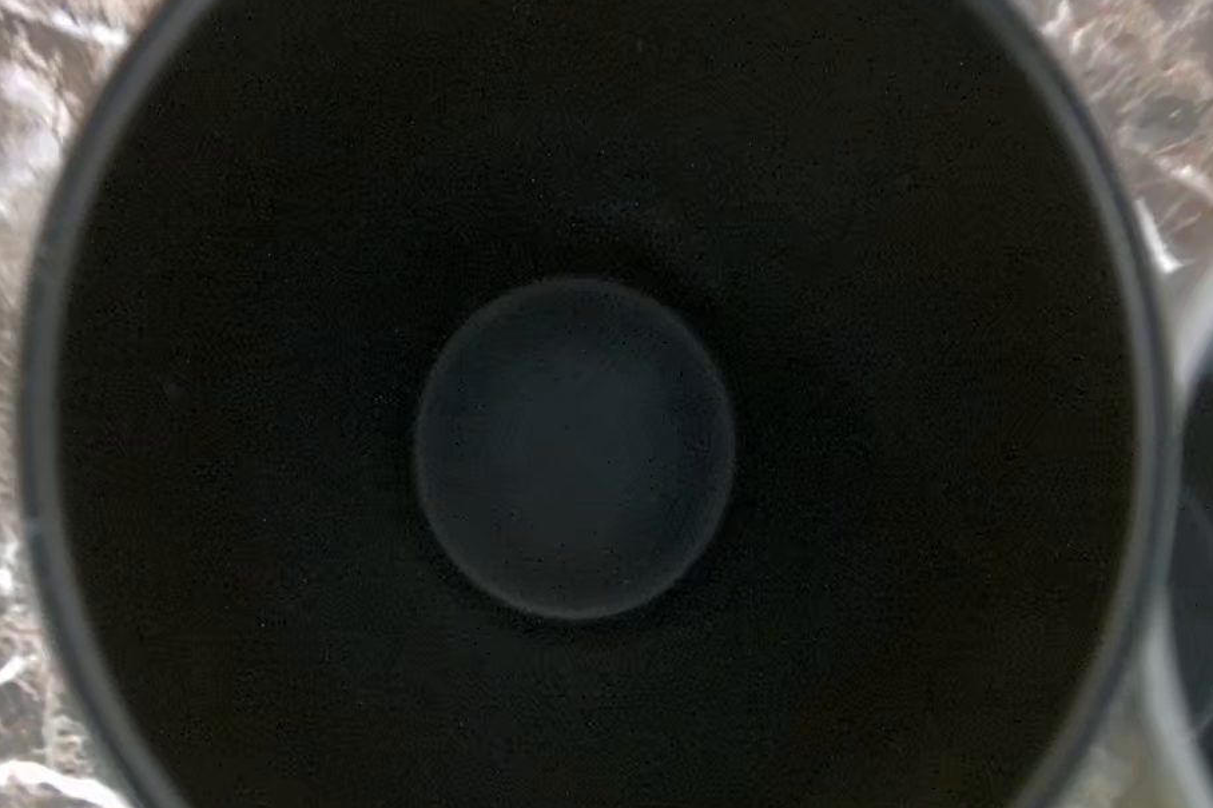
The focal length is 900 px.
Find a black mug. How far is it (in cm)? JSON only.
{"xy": [605, 456], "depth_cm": 15.3}
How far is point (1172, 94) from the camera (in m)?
0.204
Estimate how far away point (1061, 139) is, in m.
0.072
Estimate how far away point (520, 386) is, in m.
0.153
